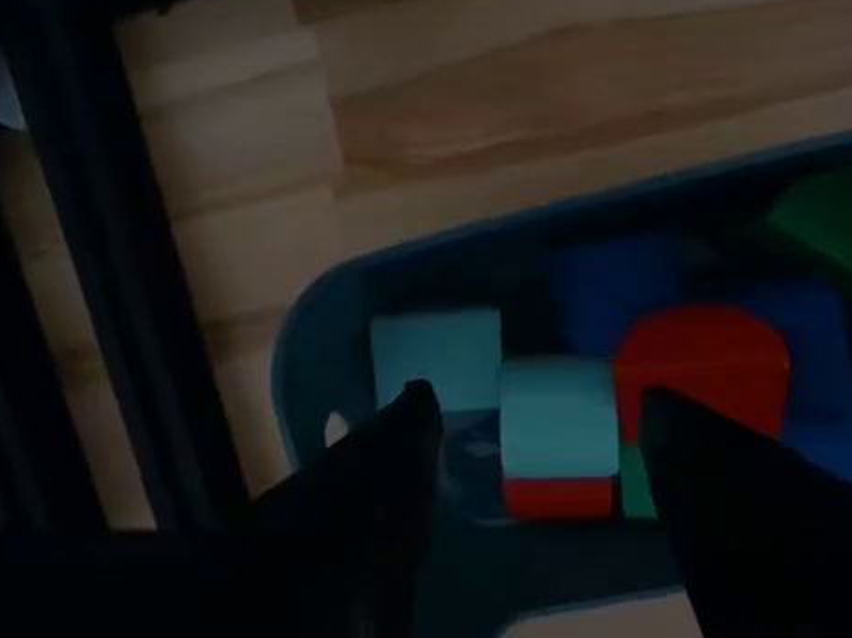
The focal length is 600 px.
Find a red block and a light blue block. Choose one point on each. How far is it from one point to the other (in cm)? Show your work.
Red block: pixel (700, 351), depth ≈ 13.6 cm
Light blue block: pixel (557, 406), depth ≈ 15.0 cm
Gap across the image ≈ 3.5 cm
Depth gap = 15.0 − 13.6 = 1.4 cm
Straight-line distance = √(gap across the image² + depth gap²) = √(3.5² + 1.4²) = 3.8 cm
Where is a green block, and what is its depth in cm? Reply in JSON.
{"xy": [827, 224], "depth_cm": 13.3}
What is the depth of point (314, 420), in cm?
13.9
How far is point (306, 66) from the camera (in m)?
0.173
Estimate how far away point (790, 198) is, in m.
0.133
